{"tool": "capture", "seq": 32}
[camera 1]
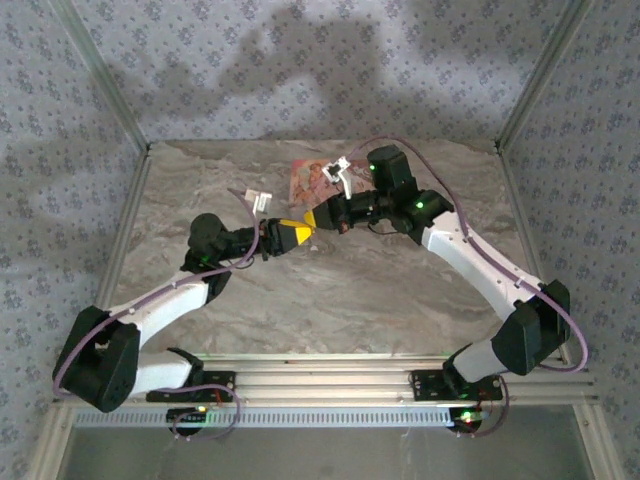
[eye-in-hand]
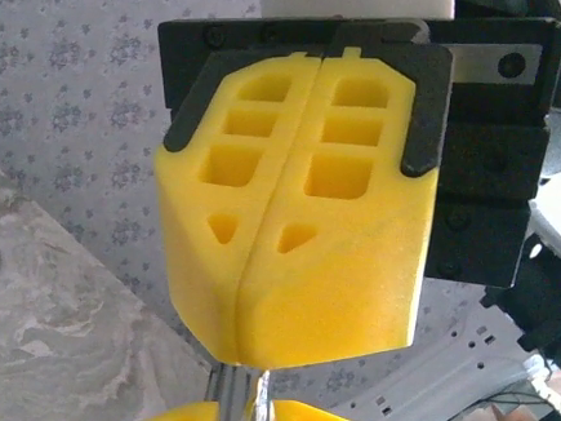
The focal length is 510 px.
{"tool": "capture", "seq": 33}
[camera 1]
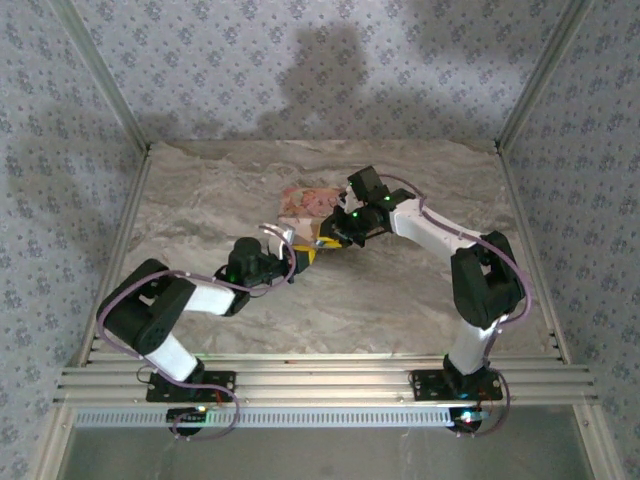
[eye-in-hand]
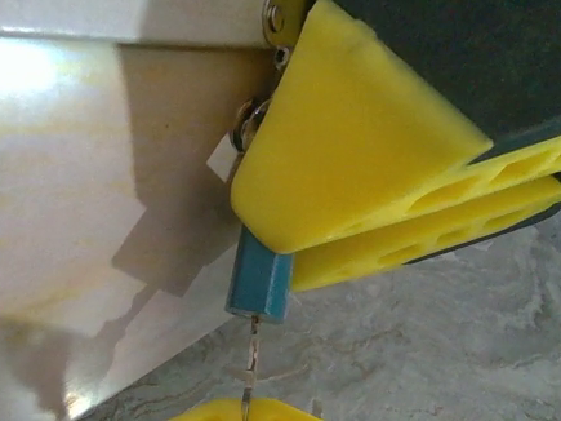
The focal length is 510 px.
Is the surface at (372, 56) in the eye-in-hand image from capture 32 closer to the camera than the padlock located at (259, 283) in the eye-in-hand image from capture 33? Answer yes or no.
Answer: no
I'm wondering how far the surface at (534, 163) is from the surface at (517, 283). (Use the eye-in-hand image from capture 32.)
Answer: approx. 33.6cm
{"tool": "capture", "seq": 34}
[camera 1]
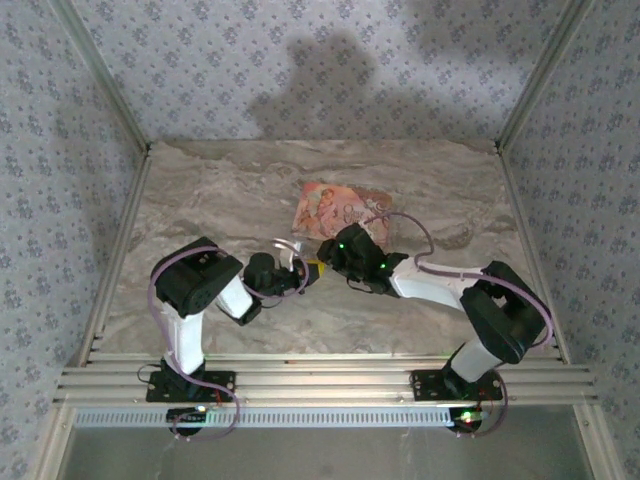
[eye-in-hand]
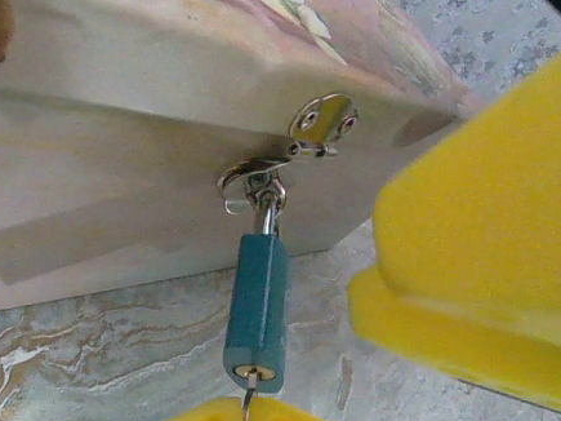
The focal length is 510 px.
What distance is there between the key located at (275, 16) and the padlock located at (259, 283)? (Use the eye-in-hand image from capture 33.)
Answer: approx. 4.8cm
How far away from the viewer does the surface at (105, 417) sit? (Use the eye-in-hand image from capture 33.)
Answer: approx. 17.7cm
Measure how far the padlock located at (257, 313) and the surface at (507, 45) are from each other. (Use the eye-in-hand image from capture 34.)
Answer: approx. 62.5cm
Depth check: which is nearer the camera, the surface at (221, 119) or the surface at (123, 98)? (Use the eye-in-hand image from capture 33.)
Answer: the surface at (123, 98)
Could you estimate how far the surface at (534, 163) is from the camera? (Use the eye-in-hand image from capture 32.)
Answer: approx. 13.1cm
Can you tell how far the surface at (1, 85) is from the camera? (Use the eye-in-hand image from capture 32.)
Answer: approx. 69.8cm
